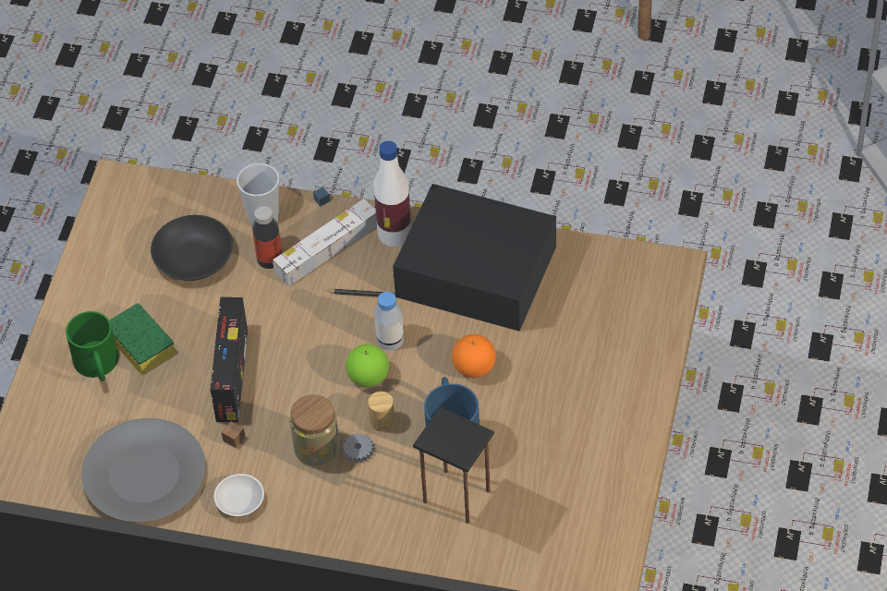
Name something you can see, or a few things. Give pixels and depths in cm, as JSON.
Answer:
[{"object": "bottle", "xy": [388, 322], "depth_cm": 436.2}]

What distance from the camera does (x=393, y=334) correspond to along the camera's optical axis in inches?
172.86

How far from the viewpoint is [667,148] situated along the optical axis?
554.9 cm

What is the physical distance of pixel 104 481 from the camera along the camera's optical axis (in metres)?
4.276

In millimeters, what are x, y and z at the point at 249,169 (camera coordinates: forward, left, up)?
(4543, 336, 219)

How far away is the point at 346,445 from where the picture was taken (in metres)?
4.297

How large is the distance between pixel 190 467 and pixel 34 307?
1178mm

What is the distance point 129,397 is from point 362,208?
53.3 cm

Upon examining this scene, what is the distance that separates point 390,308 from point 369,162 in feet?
4.094

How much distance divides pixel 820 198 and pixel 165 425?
1727 millimetres

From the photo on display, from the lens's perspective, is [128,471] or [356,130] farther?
[356,130]

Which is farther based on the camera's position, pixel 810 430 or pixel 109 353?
pixel 810 430

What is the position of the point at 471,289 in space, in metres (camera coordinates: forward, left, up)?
(4.394, -0.047, 0.010)

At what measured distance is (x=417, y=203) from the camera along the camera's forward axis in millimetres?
5481

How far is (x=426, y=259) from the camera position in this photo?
4427 millimetres

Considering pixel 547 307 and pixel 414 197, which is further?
pixel 414 197

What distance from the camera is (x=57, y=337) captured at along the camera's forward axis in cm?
446.6

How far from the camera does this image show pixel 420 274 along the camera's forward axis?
4.413 meters
